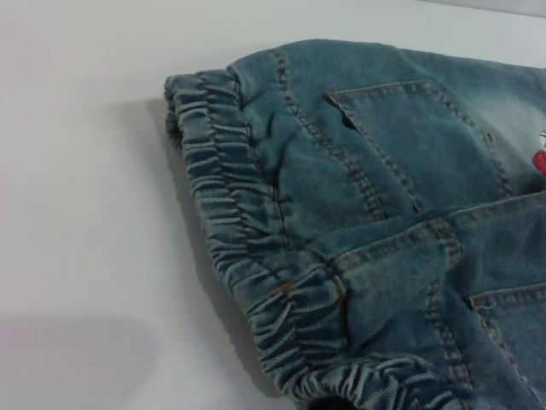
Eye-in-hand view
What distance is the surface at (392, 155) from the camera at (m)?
0.412 meters.

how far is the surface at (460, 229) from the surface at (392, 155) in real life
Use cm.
8.1 centimeters.

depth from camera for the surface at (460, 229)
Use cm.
36.6 centimeters.

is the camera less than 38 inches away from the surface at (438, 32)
Yes.

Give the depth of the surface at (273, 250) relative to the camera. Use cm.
33.0 centimeters.

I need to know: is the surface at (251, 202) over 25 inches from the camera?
No.

